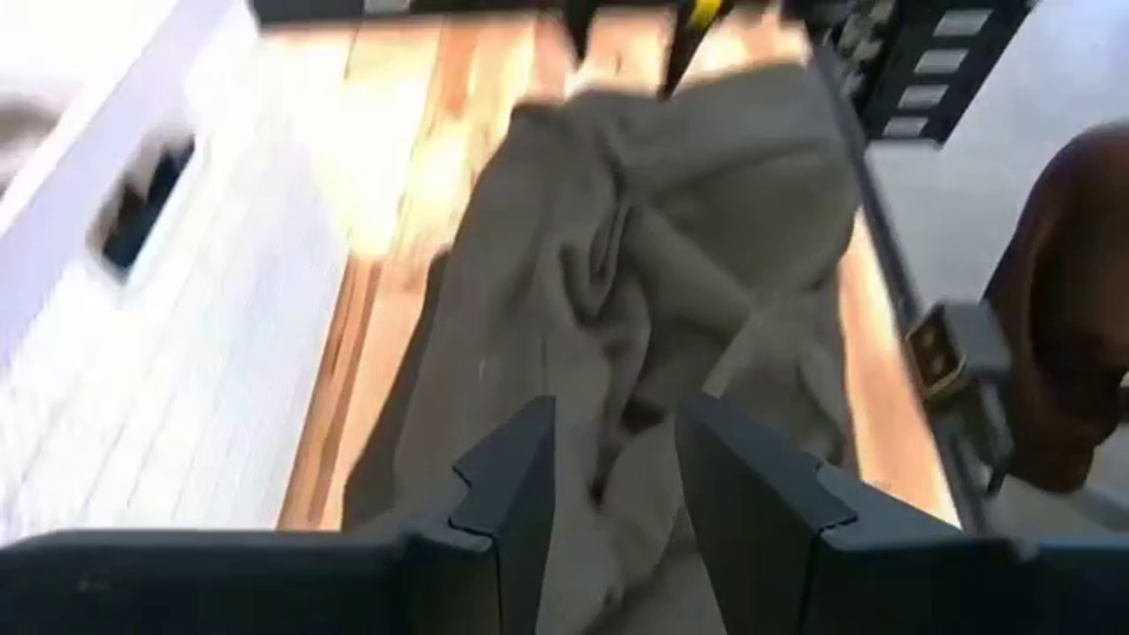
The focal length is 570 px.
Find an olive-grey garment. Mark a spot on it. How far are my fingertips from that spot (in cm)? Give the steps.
Where the fingertips would meet: at (622, 423), depth ≈ 11.0 cm
Olive-grey garment: at (641, 288), depth ≈ 36.2 cm
Forward = object depth - fingertip depth = 36.2 - 11.0 = 25.2 cm
Right of the fingertips ≈ 3.5 cm
Down from the fingertips ≈ -4.1 cm
Total distance = sqrt(forward^2 + right^2 + down^2) = sqrt(25.2^2 + 3.5^2 + (-4.1)^2) = 25.8 cm
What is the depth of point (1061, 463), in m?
0.757
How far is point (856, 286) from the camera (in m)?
0.399
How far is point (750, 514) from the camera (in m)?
0.075
